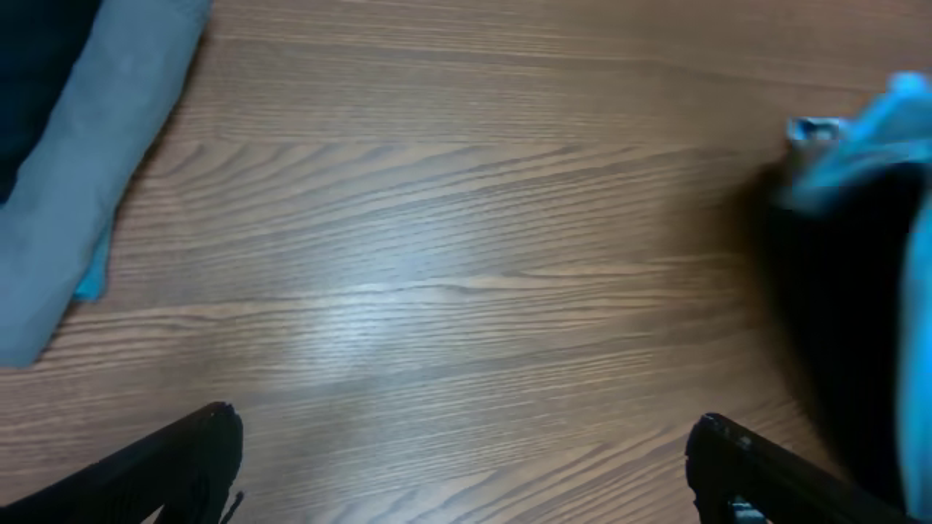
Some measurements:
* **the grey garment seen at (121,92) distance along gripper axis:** 235 mm
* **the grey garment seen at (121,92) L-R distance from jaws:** 213 mm to the left
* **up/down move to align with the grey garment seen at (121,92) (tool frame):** 40 mm up
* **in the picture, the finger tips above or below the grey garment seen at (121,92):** below
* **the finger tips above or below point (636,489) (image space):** above
